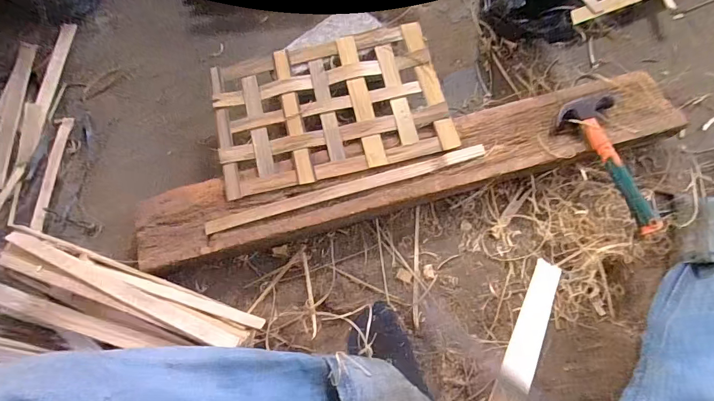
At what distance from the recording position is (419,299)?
1.804 feet

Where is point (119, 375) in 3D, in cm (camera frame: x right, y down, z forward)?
(-18.1, 13.3, 29.2)

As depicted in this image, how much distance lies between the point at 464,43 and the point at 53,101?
72.0 cm

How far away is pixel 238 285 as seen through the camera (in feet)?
1.871

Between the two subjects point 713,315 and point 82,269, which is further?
point 82,269

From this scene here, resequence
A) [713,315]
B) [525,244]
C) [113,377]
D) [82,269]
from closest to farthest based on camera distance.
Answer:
[113,377] → [713,315] → [82,269] → [525,244]

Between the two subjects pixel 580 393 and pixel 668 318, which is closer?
pixel 668 318

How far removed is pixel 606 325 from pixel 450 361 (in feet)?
0.733

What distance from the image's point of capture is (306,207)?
21.98 inches

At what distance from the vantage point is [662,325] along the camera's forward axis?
45.1cm

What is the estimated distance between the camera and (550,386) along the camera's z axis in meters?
0.518

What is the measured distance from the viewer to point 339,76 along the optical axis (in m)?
0.605

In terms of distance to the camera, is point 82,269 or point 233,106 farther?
point 233,106

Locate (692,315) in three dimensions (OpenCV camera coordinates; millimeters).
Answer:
(388, 133, 445)

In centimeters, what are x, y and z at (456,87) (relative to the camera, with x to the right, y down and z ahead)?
(17.3, -19.5, 66.7)

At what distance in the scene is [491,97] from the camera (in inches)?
25.40

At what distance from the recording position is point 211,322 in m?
0.488

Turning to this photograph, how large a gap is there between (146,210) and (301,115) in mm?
263

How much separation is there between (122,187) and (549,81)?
741mm

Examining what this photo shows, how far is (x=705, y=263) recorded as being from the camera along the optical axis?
0.494 metres

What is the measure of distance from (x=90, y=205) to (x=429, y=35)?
0.646 meters

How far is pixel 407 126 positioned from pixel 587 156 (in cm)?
28.7

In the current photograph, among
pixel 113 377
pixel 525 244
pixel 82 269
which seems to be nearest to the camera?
pixel 113 377
